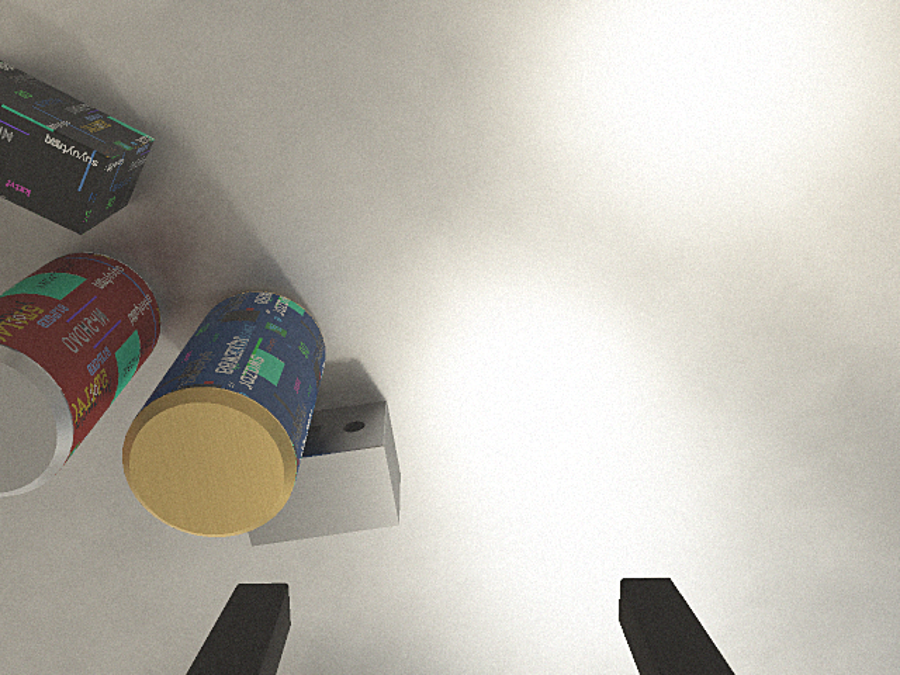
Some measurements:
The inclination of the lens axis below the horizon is 68 degrees.
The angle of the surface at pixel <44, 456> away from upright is 89 degrees.
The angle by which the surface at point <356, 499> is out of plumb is 90 degrees.
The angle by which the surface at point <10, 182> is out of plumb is 90 degrees.
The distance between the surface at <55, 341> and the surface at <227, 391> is 3 inches.
